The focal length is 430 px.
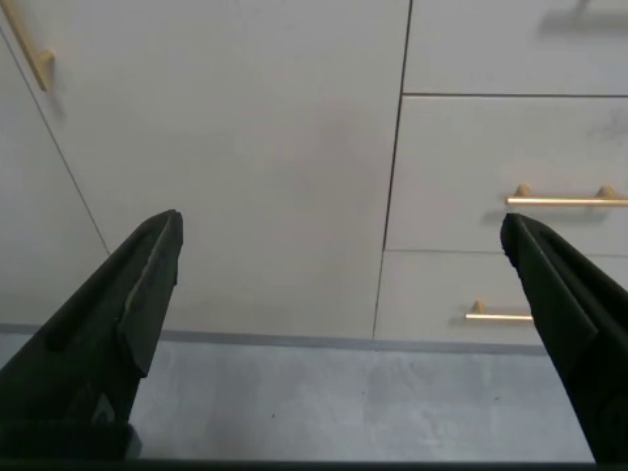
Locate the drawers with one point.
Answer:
[576,196]

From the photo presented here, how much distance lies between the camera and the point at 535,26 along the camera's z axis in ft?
1.297

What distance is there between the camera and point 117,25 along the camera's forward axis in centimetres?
41.2

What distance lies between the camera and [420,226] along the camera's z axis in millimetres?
585

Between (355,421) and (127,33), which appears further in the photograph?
(355,421)

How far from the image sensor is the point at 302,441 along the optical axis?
2.291ft

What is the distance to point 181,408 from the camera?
2.447 feet

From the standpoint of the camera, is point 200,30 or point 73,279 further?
point 73,279

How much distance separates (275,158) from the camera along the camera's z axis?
0.516 meters

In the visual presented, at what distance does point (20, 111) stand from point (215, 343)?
1.676 ft

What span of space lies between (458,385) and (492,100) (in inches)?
20.42

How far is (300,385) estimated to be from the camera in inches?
30.11

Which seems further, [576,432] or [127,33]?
[576,432]

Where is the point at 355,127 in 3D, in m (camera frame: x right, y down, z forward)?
(0.045, -0.120, 0.479)

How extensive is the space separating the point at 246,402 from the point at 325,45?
1.944ft

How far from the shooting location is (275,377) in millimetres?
777

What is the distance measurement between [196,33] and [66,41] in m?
0.134

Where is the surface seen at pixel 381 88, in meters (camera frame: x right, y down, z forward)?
(0.069, -0.152, 0.445)
